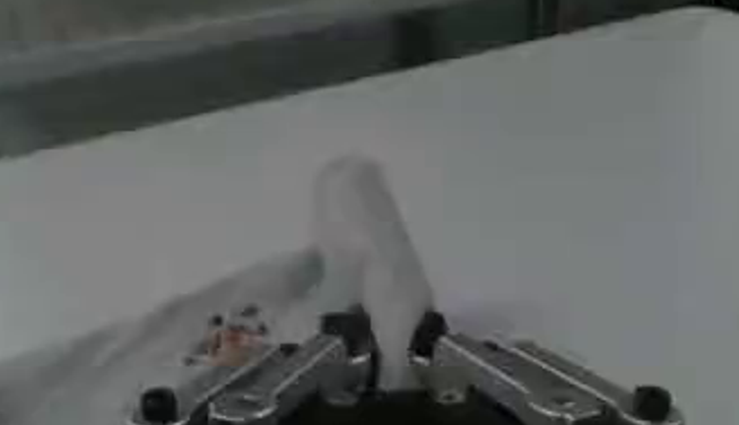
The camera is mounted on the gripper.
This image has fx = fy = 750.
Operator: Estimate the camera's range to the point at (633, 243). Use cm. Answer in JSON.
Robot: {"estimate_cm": 39.8}
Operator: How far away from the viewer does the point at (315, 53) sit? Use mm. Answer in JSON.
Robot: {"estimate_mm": 1560}
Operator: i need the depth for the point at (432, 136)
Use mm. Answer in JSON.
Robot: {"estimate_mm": 532}
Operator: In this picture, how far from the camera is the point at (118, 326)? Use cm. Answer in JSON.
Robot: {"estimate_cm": 33.7}
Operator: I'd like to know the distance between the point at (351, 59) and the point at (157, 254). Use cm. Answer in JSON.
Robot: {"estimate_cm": 125.2}
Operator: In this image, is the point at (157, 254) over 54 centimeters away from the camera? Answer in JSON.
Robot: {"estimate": false}
